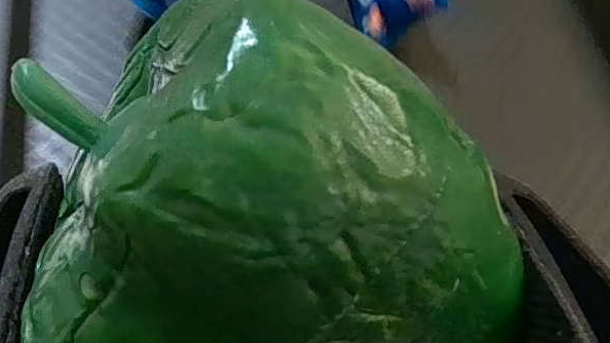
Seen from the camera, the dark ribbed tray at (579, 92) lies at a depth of 0.46 meters.
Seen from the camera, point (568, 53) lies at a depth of 0.48 meters.
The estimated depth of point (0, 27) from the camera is 0.37 meters.
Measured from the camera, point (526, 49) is 0.48 meters away.
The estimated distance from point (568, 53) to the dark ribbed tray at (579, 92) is 0.03 meters.
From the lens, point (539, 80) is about 0.46 meters away.
